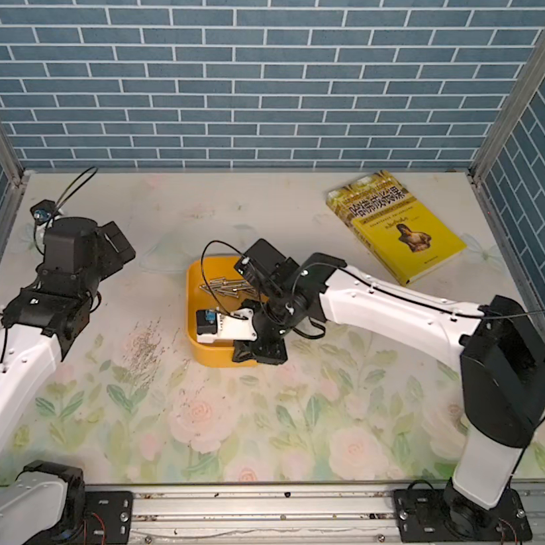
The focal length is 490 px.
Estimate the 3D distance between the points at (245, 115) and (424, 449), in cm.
76.3
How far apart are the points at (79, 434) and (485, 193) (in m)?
1.101
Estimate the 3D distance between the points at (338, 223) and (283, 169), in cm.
21.5
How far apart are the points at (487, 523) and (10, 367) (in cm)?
63.6
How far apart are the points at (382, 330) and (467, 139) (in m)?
0.820
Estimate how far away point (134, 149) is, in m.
1.228
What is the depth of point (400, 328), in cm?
53.8
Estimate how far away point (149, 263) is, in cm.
106.7
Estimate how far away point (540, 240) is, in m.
1.048
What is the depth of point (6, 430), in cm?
47.5
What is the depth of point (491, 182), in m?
1.234
